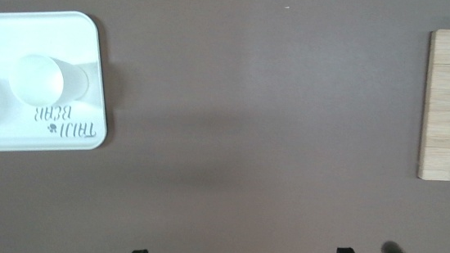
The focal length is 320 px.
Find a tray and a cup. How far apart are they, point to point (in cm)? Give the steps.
Tray: at (57, 133), depth ≈ 53.0 cm
Cup: at (38, 78), depth ≈ 46.9 cm
Difference across the image ≈ 8.2 cm
Depth difference = 53.0 − 46.9 = 6.1 cm
Distance = √(difference across the image² + depth difference²) = √(8.2² + 6.1²) = 10.2 cm
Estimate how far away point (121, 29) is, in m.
0.506
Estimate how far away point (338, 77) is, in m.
0.508
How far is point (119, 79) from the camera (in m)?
0.518
